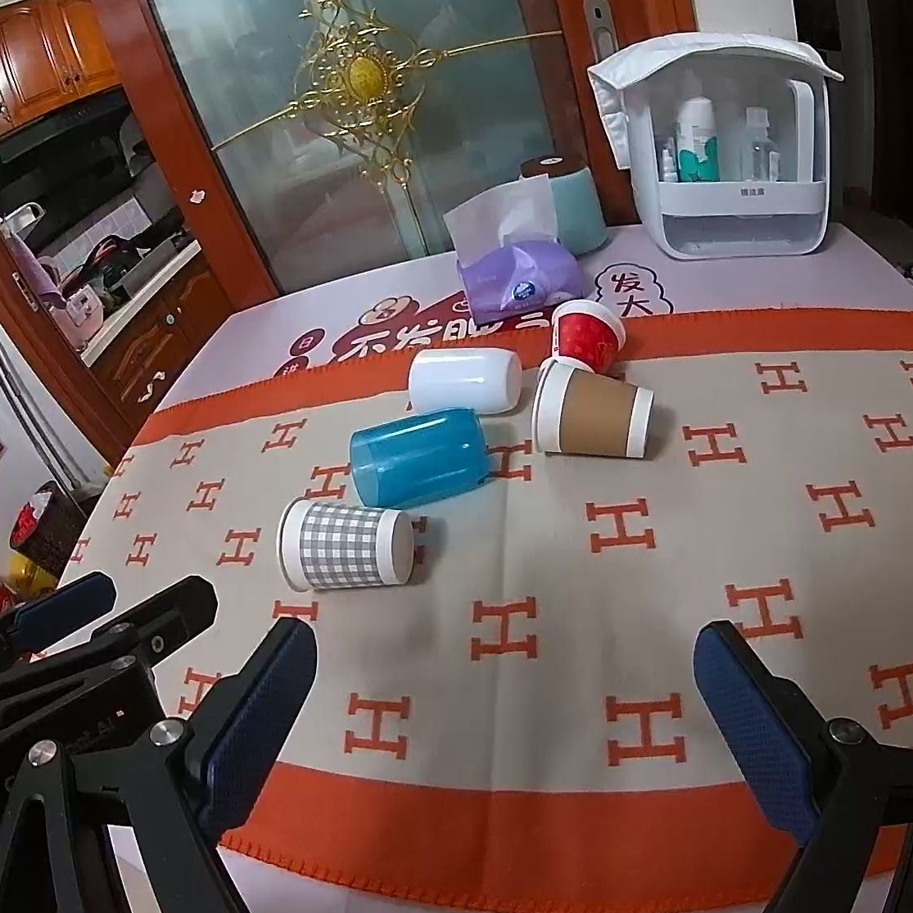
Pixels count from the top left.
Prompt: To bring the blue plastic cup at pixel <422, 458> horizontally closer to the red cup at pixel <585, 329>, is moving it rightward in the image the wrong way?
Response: no

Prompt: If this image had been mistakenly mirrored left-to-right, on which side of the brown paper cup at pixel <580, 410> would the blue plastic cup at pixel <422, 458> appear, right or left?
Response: right

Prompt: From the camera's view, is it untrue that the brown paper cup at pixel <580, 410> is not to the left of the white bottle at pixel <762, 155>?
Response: yes

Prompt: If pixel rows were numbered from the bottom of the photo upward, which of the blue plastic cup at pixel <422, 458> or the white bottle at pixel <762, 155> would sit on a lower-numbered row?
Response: the blue plastic cup

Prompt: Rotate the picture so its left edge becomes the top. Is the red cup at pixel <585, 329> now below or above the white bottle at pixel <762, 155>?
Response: above

